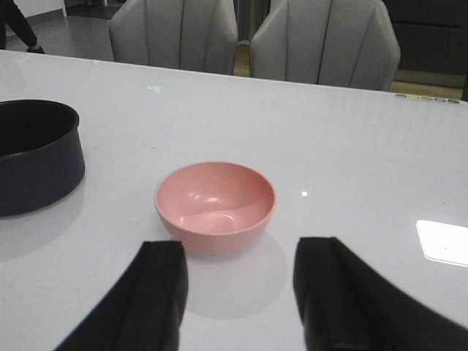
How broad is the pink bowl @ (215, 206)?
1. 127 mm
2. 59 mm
1.
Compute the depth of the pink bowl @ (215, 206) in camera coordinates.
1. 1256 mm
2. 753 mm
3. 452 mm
3.
